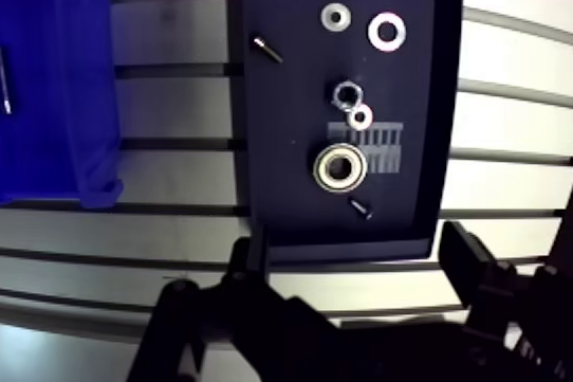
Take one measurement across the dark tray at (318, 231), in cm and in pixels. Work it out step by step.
Real span: about 12.9 cm
Edges: (247, 125), (451, 125)
Apparent span = 451 - 247 = 204 px
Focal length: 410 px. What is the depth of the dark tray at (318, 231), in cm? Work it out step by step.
Depth = focal length * real span / apparent span = 410 * 12.9 / 204 = 25.9 cm
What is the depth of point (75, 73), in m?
0.178
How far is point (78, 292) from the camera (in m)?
0.318
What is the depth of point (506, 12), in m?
0.228
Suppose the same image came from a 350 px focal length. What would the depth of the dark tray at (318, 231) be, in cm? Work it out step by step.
Depth = focal length * real span / apparent span = 350 * 12.9 / 204 = 22.1 cm
